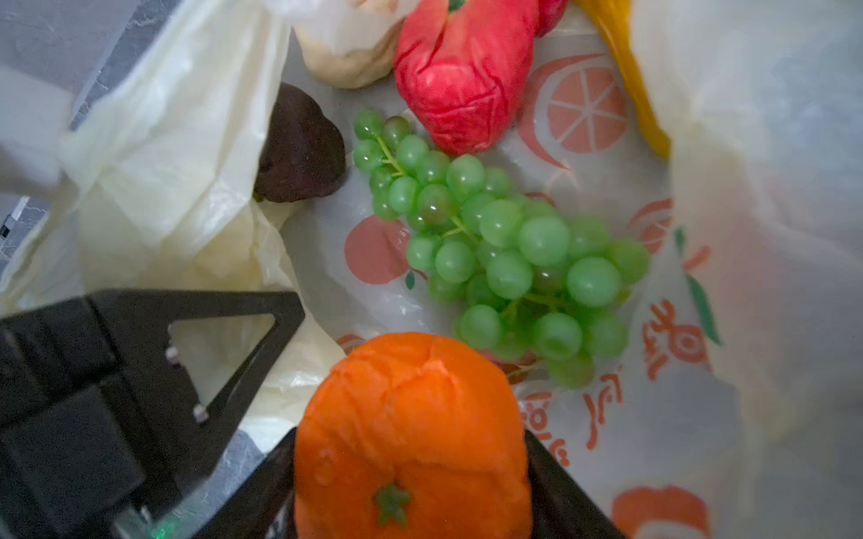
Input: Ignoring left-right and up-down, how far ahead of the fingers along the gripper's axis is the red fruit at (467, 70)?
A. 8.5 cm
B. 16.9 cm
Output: A.
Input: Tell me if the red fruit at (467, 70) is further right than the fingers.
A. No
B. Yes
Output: B.
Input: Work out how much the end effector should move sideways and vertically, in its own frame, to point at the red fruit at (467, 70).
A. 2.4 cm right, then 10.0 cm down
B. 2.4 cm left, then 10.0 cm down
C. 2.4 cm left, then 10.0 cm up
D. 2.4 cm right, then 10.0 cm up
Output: D.
